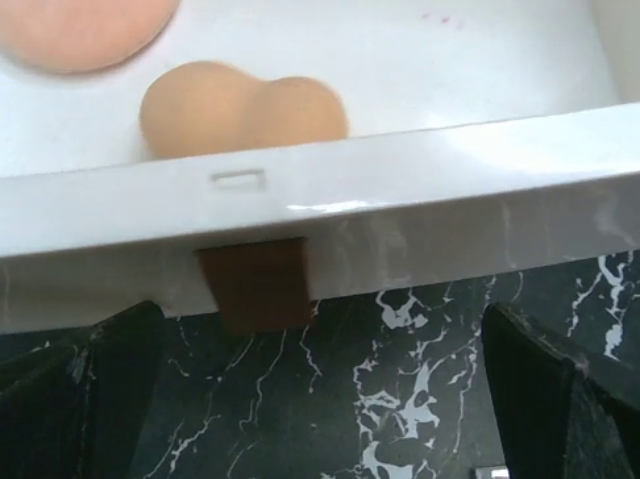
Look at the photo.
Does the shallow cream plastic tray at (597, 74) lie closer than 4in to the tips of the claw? no
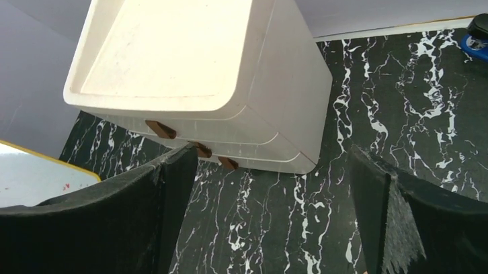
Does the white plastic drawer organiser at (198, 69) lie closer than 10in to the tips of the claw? yes
